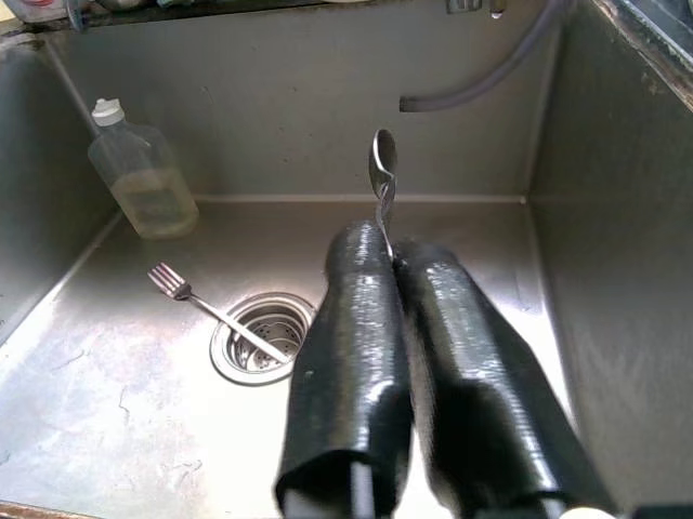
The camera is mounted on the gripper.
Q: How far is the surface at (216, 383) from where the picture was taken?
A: approx. 390 millimetres
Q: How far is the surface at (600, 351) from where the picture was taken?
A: approx. 269 millimetres
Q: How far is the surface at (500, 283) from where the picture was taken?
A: approx. 429 millimetres
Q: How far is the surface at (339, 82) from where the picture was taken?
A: approx. 439 millimetres
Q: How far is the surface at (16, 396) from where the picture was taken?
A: approx. 407 millimetres
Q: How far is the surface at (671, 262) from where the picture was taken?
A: approx. 191 millimetres
